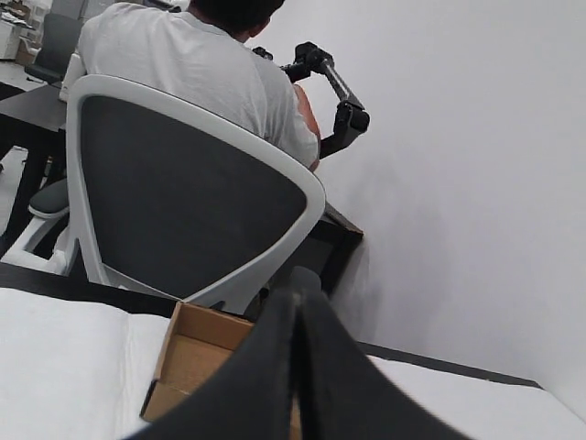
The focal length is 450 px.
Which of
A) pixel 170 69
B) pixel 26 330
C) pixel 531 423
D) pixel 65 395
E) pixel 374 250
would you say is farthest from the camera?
pixel 374 250

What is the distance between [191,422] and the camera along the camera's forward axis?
0.061 meters

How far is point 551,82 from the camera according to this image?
1.067 meters

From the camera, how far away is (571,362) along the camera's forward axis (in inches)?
33.72

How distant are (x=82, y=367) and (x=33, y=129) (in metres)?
0.865

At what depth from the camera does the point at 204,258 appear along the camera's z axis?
82.4 cm

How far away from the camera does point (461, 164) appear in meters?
1.268

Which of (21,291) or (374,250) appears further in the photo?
(374,250)

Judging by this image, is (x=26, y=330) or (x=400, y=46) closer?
(x=26, y=330)

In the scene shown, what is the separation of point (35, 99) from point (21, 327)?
1.115 metres

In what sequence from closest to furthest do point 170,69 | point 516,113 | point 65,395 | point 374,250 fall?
point 65,395 → point 170,69 → point 516,113 → point 374,250

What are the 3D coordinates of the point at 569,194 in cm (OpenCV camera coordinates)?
(57.4, -1.2, 95.2)

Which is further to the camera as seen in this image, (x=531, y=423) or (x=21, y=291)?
(x=531, y=423)

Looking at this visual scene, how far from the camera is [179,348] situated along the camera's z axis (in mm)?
517

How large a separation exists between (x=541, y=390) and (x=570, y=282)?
0.214 m

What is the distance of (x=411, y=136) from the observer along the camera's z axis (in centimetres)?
151.4

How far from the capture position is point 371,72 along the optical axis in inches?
74.05

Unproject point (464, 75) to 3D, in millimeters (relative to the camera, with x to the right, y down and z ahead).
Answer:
(507, -370, 1350)

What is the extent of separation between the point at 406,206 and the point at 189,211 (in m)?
0.847

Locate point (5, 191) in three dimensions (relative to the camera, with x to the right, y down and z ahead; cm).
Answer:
(-134.8, -4.3, 213.2)

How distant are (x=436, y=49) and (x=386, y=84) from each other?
266 millimetres

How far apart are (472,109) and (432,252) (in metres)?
0.418

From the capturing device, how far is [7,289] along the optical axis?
50.2 cm
